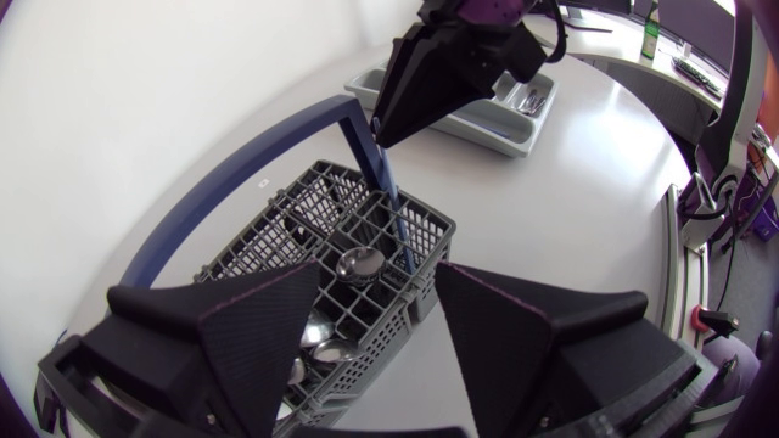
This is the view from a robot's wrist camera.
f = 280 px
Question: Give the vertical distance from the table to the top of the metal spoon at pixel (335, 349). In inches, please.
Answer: It reaches 5.6 in.

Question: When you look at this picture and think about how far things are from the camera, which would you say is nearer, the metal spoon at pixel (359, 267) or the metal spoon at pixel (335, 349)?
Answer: The metal spoon at pixel (335, 349) is nearer the lens.

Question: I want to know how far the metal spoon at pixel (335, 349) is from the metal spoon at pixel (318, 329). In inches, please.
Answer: Just about 0.8 in.

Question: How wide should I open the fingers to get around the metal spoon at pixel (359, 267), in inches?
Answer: Probably around 1.0 in.

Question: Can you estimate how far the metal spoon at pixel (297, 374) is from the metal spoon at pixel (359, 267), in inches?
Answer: 3.0 in

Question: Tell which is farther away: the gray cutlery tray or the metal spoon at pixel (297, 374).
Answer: Probably the gray cutlery tray.

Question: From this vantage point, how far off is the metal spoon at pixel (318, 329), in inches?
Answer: About 5.6 in.

